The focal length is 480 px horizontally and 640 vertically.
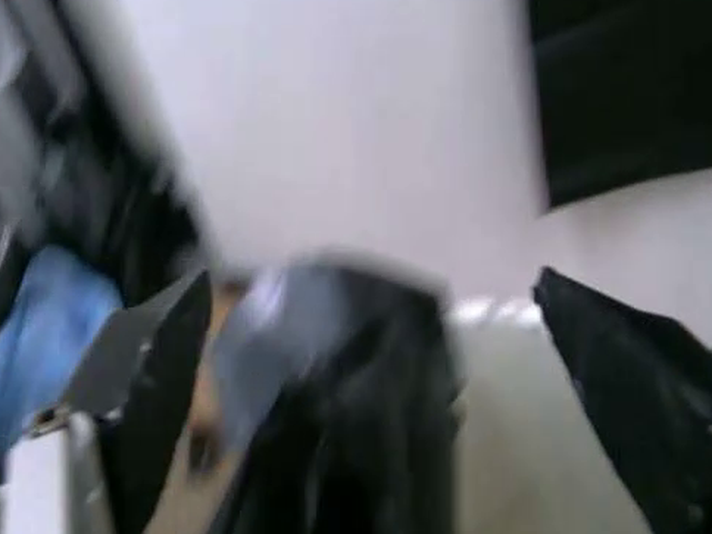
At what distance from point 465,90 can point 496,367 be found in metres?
0.261

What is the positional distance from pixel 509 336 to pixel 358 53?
32.9cm

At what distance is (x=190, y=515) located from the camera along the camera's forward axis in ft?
2.036

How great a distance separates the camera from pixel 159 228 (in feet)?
3.277

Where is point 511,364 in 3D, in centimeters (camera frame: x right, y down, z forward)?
(9.5, 4.5, 30.0)

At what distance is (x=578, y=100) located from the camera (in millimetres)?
397

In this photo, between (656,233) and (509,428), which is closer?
(509,428)

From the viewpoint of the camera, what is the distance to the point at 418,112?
20.90 inches

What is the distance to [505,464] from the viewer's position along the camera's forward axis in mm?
319

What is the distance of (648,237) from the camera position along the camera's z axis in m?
0.465

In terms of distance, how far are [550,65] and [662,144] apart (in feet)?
0.332

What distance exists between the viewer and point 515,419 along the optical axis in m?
0.309

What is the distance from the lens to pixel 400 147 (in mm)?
566

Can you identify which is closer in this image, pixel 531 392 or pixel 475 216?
pixel 531 392

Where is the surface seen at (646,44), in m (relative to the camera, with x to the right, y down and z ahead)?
(0.212, -0.122, 0.368)

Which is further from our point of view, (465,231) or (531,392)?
(465,231)

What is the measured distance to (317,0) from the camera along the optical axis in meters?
0.531

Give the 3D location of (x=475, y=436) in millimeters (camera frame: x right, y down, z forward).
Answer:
(78, 84, 320)

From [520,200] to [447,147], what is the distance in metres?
0.087

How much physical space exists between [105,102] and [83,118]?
7.5 centimetres

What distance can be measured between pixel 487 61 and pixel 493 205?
0.396ft
